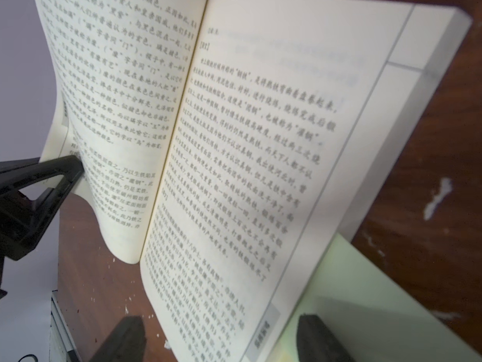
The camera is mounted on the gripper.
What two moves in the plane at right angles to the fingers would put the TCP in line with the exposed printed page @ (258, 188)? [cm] right: 2 centimeters, up: 3 centimeters
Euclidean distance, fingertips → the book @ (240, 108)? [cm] 9 centimeters
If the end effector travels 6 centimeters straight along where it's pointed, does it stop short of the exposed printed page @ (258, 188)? no
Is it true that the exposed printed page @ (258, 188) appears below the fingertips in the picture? no
